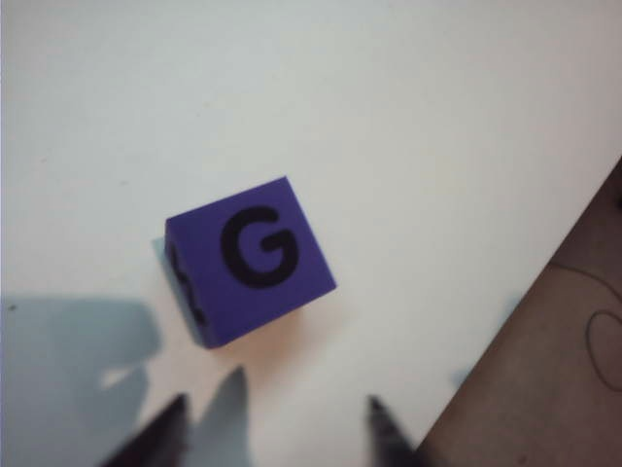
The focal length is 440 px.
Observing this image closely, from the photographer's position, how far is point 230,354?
0.668ft

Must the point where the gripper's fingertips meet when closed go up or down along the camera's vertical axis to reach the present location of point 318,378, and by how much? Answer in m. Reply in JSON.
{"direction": "down", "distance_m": 0.032}

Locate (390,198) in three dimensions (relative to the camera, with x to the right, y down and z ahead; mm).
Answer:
(41, -21, 253)

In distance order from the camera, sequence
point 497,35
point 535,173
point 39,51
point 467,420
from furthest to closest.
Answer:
point 467,420
point 497,35
point 535,173
point 39,51

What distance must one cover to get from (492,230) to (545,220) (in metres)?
0.04

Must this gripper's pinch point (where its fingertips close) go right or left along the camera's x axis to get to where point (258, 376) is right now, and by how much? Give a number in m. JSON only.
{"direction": "left", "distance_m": 0.019}

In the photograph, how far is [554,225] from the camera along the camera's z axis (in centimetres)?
28.8

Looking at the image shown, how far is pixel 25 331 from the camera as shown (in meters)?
0.18

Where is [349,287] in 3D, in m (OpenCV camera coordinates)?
(0.016, 0.028, 0.231)

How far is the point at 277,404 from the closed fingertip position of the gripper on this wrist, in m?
0.12

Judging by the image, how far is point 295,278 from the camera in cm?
17.1

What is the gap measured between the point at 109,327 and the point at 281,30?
0.609 ft

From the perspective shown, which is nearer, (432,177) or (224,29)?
(224,29)

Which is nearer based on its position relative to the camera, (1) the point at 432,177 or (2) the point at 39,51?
(2) the point at 39,51

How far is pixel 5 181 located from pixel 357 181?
0.17 m

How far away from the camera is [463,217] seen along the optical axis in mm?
266

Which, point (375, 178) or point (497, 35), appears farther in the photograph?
point (497, 35)

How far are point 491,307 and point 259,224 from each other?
156 millimetres

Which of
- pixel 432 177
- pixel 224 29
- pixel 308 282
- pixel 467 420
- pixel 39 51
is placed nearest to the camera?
pixel 308 282

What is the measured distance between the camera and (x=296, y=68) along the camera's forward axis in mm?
255

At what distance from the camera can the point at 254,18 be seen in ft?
0.83

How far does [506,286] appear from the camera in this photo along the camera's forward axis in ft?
0.86

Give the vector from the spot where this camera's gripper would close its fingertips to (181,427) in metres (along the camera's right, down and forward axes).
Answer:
(-0.020, 0.003, -0.001)

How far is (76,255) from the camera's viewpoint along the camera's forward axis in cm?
19.4

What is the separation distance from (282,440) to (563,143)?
267mm

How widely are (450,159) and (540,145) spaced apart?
7.7 cm

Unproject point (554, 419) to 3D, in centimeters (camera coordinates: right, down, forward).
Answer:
(60.1, 47.3, 113.3)
